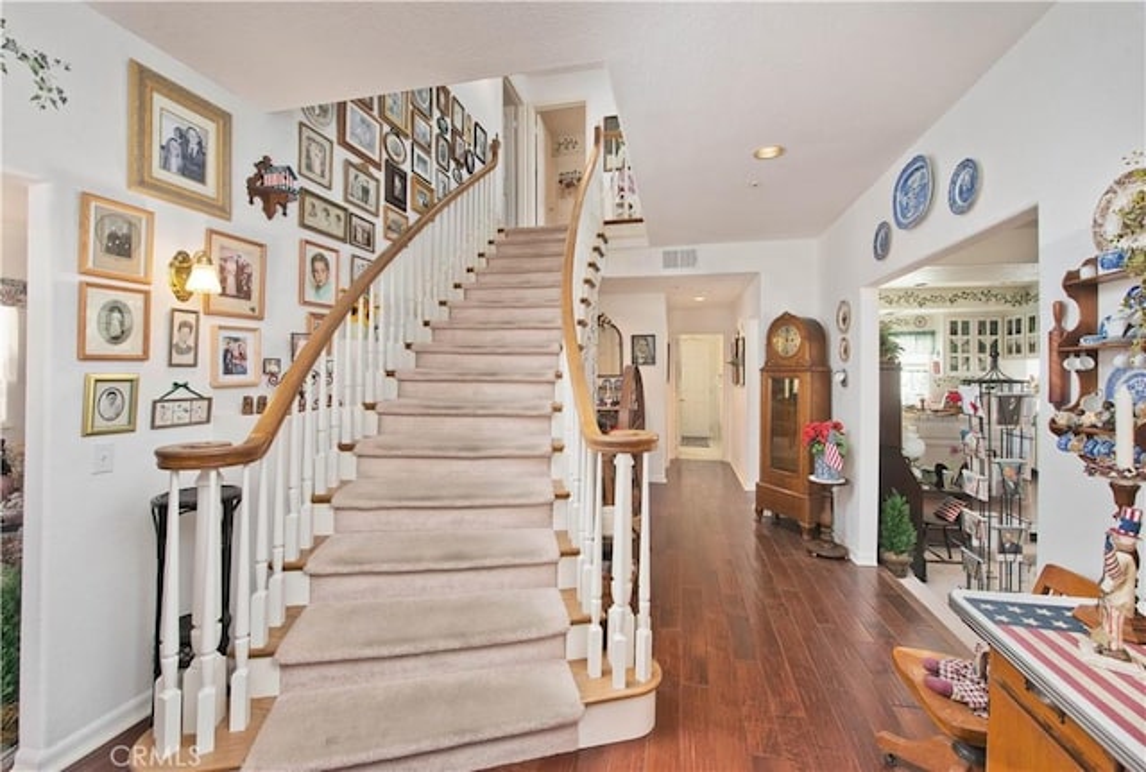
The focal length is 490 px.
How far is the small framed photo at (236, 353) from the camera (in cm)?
235.0
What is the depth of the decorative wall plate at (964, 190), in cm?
227.3
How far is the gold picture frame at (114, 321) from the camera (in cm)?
186.0
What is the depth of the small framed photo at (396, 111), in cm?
363.9
